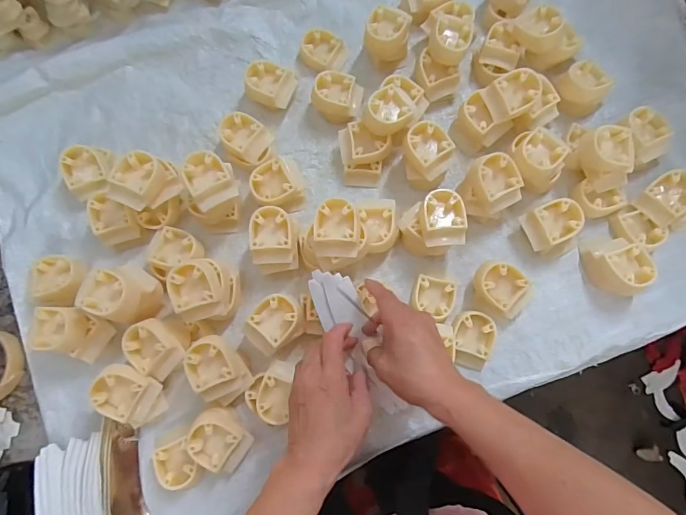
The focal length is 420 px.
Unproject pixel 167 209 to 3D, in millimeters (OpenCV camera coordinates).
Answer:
(-211, -57, 502)

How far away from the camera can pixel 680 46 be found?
535mm

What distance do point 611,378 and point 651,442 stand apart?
18.2cm

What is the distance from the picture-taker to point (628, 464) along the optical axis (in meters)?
1.102

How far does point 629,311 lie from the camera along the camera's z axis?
489 millimetres

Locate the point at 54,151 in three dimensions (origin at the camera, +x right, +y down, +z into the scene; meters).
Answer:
(-0.373, -0.136, 0.540)

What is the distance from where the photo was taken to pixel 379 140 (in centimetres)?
50.0

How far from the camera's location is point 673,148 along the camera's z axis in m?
0.518

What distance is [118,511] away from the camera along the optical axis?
1.416ft

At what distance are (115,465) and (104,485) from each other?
0.064 ft

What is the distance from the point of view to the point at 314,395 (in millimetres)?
350

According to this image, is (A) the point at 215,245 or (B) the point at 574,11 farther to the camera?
(B) the point at 574,11

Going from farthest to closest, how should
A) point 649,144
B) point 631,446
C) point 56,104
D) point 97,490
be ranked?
point 631,446 > point 56,104 > point 649,144 > point 97,490

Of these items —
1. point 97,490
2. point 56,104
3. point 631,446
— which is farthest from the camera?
point 631,446

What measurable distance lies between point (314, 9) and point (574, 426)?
1.172 m

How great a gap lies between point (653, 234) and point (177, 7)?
2.254 feet

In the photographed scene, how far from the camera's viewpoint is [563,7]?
58.3 cm

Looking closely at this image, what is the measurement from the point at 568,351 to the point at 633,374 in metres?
0.881

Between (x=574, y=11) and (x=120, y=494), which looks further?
(x=574, y=11)

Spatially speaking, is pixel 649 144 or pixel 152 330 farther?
pixel 649 144

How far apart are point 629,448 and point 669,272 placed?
0.862 meters

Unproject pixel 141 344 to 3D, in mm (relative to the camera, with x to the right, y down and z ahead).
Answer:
(-216, 93, 448)

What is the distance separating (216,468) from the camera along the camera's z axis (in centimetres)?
43.0
